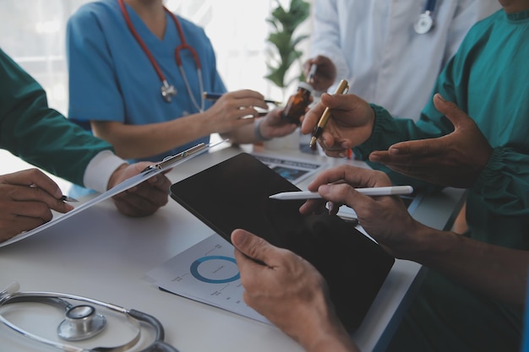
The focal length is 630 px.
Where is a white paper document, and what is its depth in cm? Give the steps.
Position in the image: (206, 277)
Endpoints: (168, 260), (269, 322)
Size in the image = √((269 − 168)² + (322 − 260)²) = 119 px
Physical size ≈ 14.1 cm
Distance = focal length × physical size ÷ size in the image = 630 × 14.1 ÷ 119 = 74.6 cm
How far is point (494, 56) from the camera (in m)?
0.993
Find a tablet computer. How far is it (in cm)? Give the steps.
Position in the image: (287, 229)
Endpoints: (198, 173), (379, 286)
Size in the image = √((379 − 198)² + (286 − 173)²) = 213 px
Physical size ≈ 24.9 cm
Distance = focal length × physical size ÷ size in the image = 630 × 24.9 ÷ 213 = 73.6 cm
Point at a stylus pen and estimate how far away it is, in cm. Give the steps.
Position in the image: (362, 191)
Endpoints: (270, 197), (412, 189)
Size in the image = √((412 − 270)² + (197 − 189)²) = 142 px
Physical size ≈ 16.0 cm
Distance = focal length × physical size ÷ size in the image = 630 × 16.0 ÷ 142 = 71.0 cm
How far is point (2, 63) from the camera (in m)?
0.989
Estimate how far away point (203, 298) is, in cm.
70.5
